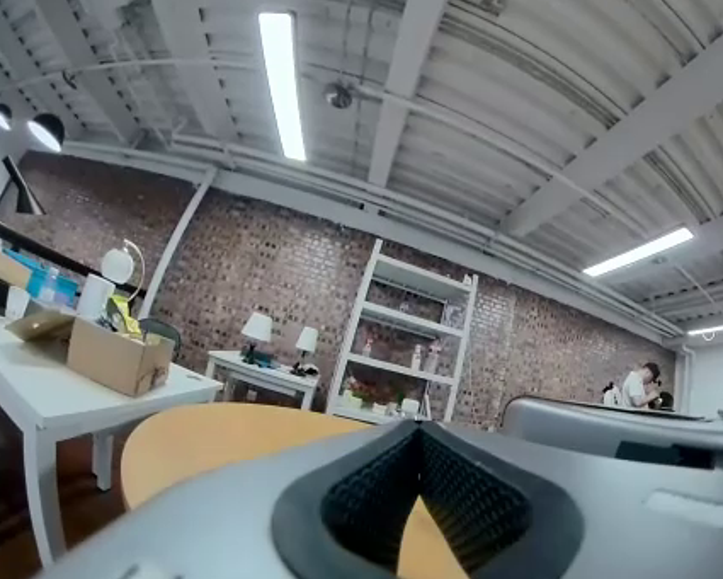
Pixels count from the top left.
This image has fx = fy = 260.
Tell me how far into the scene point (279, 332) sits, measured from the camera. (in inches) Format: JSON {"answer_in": 100.9}
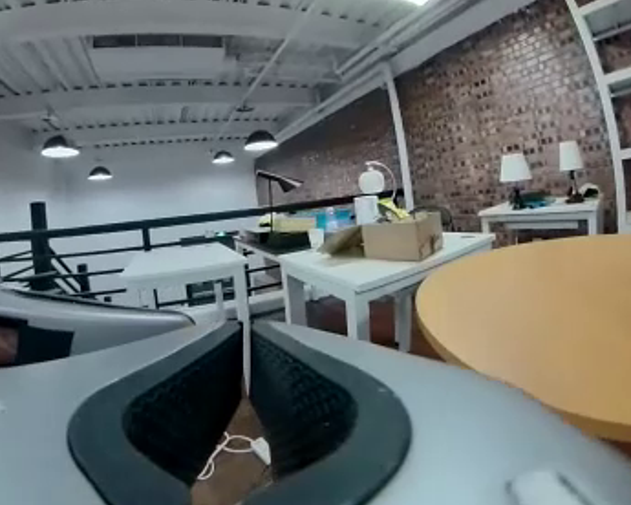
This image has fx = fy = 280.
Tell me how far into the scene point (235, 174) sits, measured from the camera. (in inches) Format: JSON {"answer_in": 212.2}
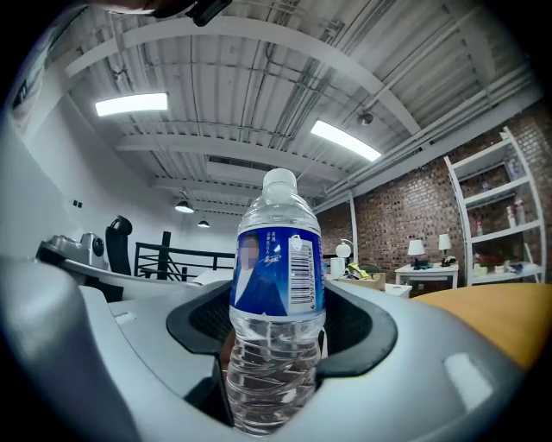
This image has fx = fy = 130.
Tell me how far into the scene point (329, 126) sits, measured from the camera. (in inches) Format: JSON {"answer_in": 48.1}
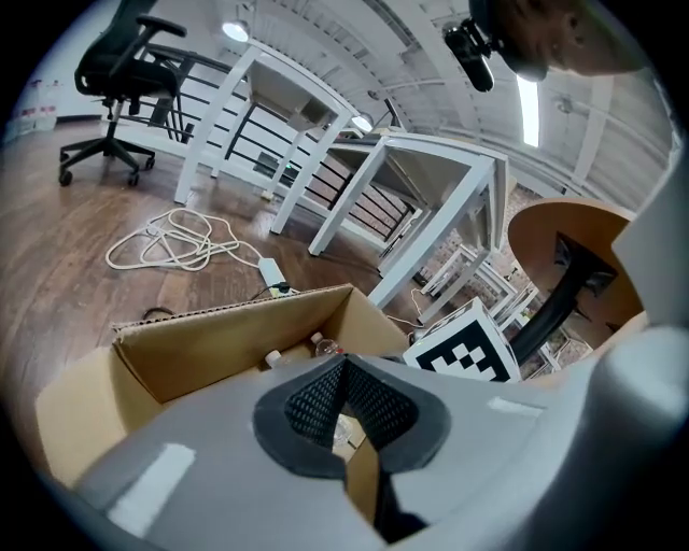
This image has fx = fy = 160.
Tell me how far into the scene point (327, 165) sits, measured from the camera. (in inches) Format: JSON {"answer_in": 71.1}
